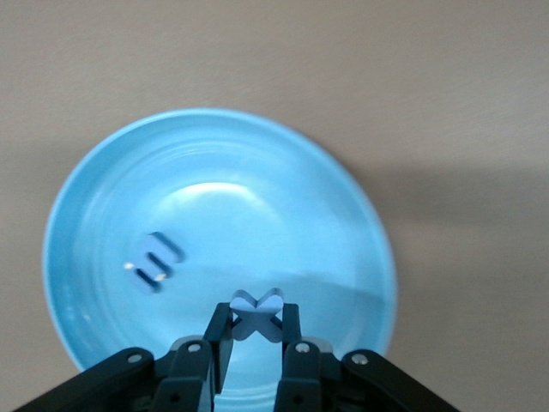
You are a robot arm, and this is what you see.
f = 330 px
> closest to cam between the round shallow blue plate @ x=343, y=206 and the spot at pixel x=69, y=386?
The spot at pixel x=69, y=386.
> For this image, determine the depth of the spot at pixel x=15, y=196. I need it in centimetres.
Around 21.7 centimetres.
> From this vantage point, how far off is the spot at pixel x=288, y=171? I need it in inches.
Around 7.2 inches.
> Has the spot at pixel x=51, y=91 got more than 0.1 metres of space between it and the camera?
Yes.
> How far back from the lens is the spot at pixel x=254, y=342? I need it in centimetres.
Around 21.0 centimetres.
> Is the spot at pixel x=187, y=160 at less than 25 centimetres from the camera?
Yes.
